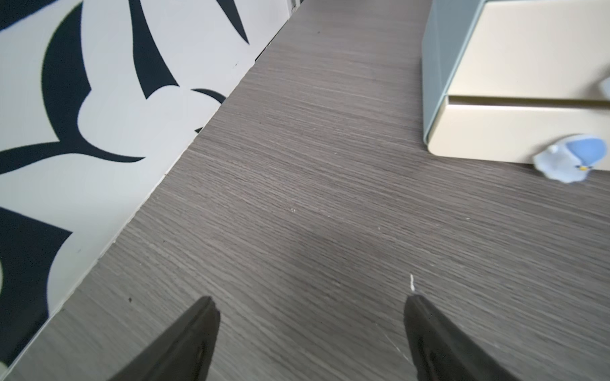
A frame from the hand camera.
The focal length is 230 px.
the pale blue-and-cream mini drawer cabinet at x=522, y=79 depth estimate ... 0.125 metres
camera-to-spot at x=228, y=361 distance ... 0.152 metres
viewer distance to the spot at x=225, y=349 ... 0.155 metres
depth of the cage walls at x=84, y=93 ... 0.212 metres
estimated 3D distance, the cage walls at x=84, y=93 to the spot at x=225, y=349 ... 0.252 metres
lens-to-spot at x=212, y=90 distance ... 0.319 metres
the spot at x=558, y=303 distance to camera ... 0.138 metres
